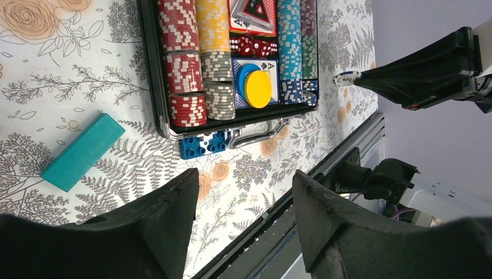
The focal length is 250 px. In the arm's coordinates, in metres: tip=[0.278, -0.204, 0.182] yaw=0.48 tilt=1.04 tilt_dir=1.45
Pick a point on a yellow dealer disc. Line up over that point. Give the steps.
Yellow dealer disc: at (259, 83)
Spot straight below the gripper: (137, 149)
Gap right in the image ≈ 0.147 m
Gap up in the image ≈ 0.081 m
Image right, in the arm's axes = (cos(yaw), sin(yaw)) = (cos(0.48), sin(0.48)) = (0.887, 0.462)
Image up, in the arm's axes = (-sin(yaw), cos(yaw)) = (-0.462, 0.887)
Move = gap right × image right + gap up × image up = 0.147 × (0.887, 0.462) + 0.081 × (-0.462, 0.887) = (0.093, 0.140) m
Goal = tip + move = (0.278, -0.204) + (0.093, 0.140) = (0.371, -0.064) m
Length of the move = √(0.093² + 0.140²) = 0.168 m
Lined up before the move (within 0.02 m)? 0.168 ≥ 0.02, so no
